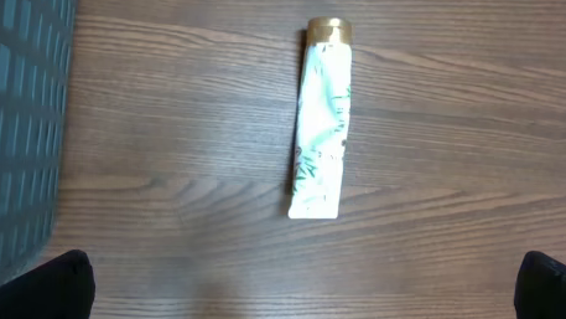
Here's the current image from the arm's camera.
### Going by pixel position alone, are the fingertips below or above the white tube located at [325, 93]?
Below

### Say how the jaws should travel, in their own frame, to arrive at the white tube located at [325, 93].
2.8 centimetres to the right; 7.7 centimetres down; 32.3 centimetres forward

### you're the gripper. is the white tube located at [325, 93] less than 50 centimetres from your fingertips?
Yes

